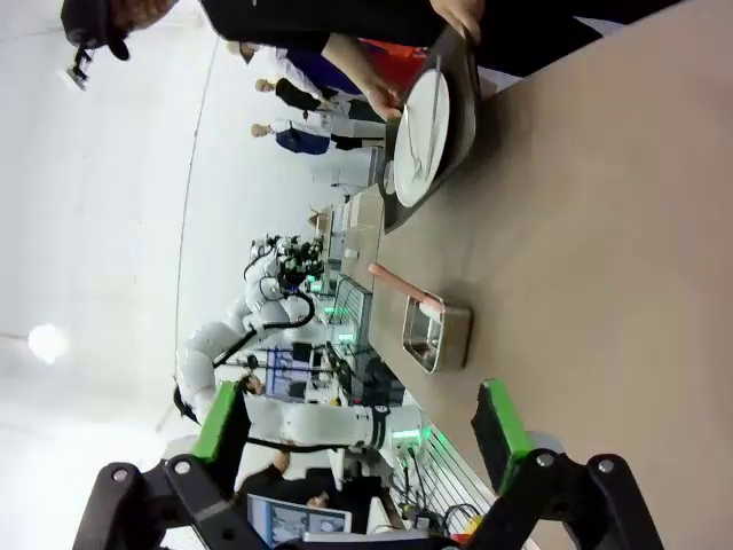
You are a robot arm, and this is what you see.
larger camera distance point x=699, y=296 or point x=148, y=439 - point x=148, y=439
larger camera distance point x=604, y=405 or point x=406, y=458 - point x=406, y=458
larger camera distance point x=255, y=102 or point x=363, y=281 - point x=255, y=102
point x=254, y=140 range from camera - 4.37 m
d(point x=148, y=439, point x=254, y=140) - 3.64 m
